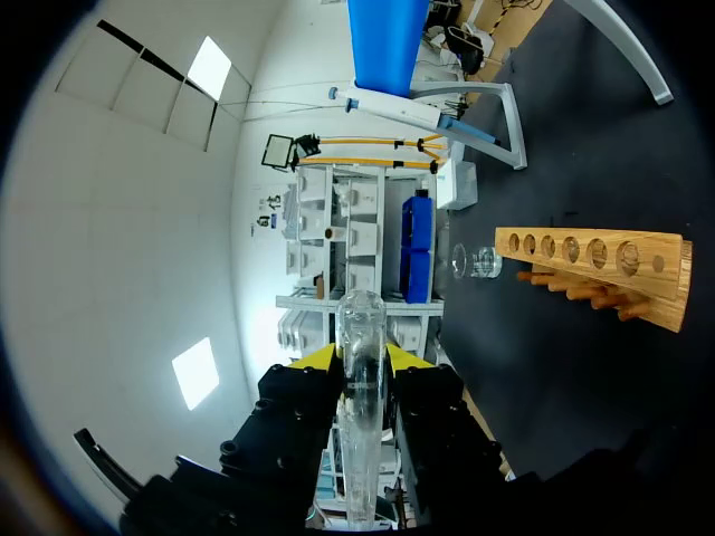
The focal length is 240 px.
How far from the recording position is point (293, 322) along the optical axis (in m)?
2.035

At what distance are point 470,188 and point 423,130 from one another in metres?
2.124

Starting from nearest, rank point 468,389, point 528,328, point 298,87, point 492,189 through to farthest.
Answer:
1. point 528,328
2. point 492,189
3. point 468,389
4. point 298,87

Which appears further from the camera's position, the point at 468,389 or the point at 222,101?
the point at 222,101

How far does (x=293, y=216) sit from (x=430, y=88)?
226.2cm

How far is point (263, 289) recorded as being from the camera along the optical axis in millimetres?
2491

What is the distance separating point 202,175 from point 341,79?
1.877 m

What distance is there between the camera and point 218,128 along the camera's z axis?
1865 millimetres

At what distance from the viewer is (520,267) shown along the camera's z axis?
0.321 m

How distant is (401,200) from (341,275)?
3.175ft

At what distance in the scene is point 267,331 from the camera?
254.6cm

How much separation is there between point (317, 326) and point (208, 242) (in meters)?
1.395

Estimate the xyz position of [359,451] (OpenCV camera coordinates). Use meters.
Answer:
(-0.002, 0.119, 0.111)

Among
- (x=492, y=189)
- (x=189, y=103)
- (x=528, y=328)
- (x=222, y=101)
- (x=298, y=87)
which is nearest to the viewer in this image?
(x=528, y=328)

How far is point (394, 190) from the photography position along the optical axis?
231.6 centimetres

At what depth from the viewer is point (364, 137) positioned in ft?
7.321

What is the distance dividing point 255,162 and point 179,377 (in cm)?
237.8

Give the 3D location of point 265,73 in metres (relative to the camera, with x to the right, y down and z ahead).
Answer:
(-1.283, -2.484, 2.184)

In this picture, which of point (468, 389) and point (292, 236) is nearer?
point (468, 389)

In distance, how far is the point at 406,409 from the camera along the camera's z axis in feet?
0.251

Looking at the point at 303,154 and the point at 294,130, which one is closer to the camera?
the point at 303,154

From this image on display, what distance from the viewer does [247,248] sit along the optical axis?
2.447m

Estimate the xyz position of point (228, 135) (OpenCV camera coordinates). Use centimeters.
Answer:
(-151.1, -141.3, 207.9)
